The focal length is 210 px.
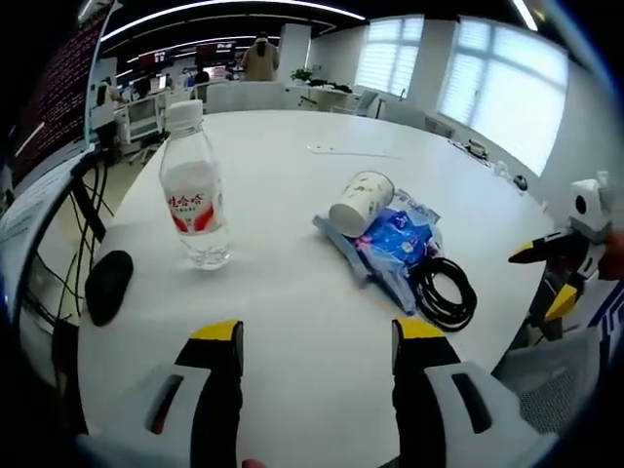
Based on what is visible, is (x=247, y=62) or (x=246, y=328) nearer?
(x=246, y=328)

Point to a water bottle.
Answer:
[193,190]

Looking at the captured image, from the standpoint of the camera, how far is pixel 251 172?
37.7cm

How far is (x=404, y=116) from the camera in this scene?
4.877 ft

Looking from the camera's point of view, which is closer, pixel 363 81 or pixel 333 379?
pixel 333 379

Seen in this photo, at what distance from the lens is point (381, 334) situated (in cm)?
18.4

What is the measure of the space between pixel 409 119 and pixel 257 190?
172.1cm

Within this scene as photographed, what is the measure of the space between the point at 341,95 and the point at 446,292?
3487mm

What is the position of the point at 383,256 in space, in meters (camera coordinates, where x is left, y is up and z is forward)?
(-0.069, -0.026, 0.209)

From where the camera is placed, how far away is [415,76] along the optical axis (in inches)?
90.83

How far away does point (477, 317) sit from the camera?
8.03 inches

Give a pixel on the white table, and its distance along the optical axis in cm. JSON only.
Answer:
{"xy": [292, 195], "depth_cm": 33.8}

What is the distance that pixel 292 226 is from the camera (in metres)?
0.28

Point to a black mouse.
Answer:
[107, 286]

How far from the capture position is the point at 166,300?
16.7 cm

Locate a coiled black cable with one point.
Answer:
(446, 292)

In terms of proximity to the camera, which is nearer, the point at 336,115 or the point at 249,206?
the point at 249,206

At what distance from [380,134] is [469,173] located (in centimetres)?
44.7

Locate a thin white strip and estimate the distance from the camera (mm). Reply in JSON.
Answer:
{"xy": [354, 153], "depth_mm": 533}

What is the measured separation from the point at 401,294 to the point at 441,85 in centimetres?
326.7

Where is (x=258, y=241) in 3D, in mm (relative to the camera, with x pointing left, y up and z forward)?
(75, -11, 252)

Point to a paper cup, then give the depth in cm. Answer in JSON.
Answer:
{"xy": [359, 202], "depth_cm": 23.6}

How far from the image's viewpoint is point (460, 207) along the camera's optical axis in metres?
0.43
